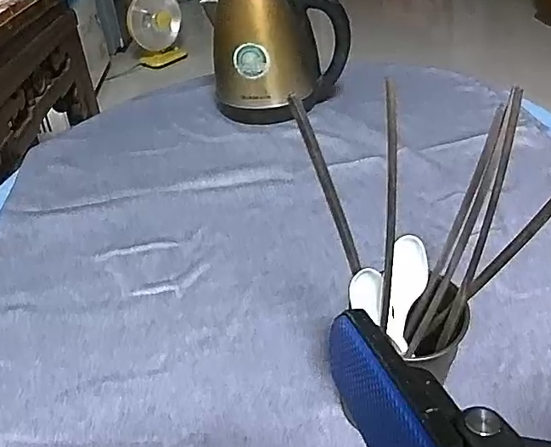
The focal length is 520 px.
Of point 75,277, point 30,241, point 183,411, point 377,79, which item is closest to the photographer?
point 183,411

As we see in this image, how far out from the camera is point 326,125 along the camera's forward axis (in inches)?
29.19

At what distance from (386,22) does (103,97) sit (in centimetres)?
180.8

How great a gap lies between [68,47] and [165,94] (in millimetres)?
334

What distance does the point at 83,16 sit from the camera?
7.726 feet

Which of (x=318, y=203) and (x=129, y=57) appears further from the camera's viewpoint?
(x=129, y=57)

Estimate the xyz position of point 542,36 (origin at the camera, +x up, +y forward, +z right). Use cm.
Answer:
(104.4, 273.6, 170.4)

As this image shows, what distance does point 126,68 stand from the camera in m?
2.804

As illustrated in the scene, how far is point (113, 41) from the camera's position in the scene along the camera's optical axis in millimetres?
2926

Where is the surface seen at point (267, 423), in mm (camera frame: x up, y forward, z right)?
(-150, 373, 0)

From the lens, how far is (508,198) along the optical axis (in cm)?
56.8

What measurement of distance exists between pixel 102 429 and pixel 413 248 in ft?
0.864

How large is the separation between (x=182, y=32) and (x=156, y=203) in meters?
2.961

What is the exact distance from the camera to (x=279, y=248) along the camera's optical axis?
0.536 m

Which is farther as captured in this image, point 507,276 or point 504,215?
point 504,215

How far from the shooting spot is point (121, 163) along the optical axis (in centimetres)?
69.9

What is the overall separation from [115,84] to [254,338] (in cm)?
248.8

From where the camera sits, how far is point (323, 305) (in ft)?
1.537

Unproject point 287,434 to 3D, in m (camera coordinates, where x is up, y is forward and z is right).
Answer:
(-0.155, 0.365, 0.016)

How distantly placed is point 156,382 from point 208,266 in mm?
145

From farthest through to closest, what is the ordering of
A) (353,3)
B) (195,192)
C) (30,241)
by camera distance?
(353,3) → (195,192) → (30,241)

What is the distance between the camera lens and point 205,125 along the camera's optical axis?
0.772m

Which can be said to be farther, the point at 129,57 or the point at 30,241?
the point at 129,57
